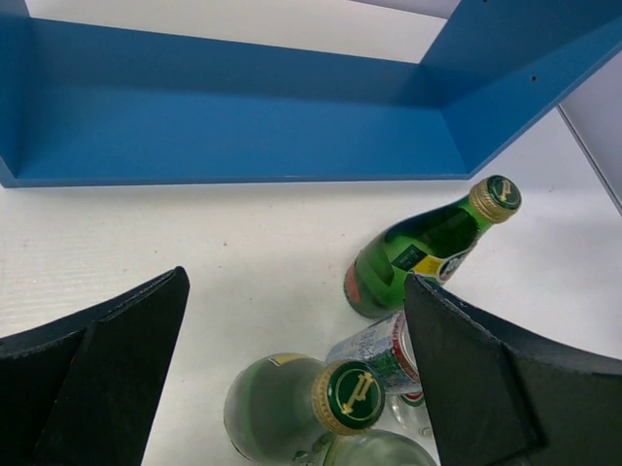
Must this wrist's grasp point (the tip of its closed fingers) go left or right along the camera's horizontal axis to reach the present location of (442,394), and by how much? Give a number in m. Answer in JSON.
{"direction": "right", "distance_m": 0.044}

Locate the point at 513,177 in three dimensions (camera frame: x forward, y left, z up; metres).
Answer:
(0.539, -0.291, 0.083)

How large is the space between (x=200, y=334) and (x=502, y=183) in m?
0.253

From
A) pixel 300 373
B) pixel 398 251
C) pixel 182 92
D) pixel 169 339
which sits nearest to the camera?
pixel 169 339

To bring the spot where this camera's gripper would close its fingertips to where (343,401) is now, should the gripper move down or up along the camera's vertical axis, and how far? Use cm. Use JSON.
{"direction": "down", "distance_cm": 4.7}

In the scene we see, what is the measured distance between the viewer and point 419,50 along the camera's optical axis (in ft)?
1.981

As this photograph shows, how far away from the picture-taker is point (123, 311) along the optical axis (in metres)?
0.101

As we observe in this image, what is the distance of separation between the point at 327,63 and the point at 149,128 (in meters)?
0.255

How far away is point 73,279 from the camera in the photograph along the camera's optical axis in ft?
1.000

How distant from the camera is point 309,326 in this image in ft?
1.145

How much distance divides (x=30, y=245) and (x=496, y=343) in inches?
13.78

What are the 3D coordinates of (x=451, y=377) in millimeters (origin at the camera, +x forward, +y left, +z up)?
(100, -38, -38)

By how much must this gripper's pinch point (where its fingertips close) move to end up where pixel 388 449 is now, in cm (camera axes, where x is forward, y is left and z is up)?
(5.7, -4.9, -10.0)

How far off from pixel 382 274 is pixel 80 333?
24.8cm

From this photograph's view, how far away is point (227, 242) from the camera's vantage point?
360 millimetres

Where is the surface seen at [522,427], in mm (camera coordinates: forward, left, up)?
(67, -38, -34)

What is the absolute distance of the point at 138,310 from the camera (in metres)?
0.108

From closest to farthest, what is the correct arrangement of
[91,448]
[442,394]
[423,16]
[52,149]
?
1. [91,448]
2. [442,394]
3. [52,149]
4. [423,16]

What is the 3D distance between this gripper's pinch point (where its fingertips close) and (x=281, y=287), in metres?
0.211

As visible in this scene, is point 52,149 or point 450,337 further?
point 52,149

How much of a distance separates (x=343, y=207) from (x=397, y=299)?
0.463ft

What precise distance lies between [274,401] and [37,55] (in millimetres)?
405

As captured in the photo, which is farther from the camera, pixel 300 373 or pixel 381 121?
pixel 381 121

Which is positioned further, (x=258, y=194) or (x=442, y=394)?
(x=258, y=194)

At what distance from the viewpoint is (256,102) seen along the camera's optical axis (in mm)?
436

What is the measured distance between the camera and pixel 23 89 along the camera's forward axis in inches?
13.56

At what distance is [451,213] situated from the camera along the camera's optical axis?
0.831 ft
